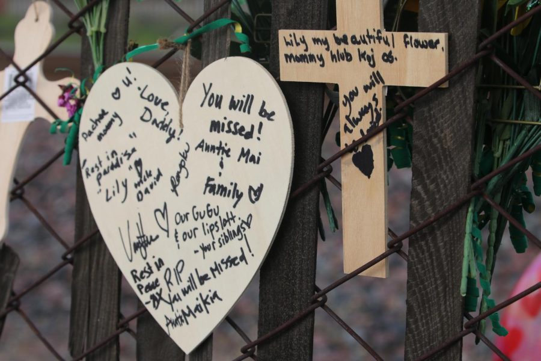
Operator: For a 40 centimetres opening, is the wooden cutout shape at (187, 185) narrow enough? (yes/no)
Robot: yes
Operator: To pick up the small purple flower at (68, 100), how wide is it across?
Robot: For the small purple flower at (68, 100), the width is 2.2 centimetres.
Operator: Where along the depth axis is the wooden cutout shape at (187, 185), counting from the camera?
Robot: By my estimate, the wooden cutout shape at (187, 185) is 96.7 centimetres from the camera.
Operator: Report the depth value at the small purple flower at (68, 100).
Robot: The camera sees the small purple flower at (68, 100) at a depth of 107.1 centimetres.
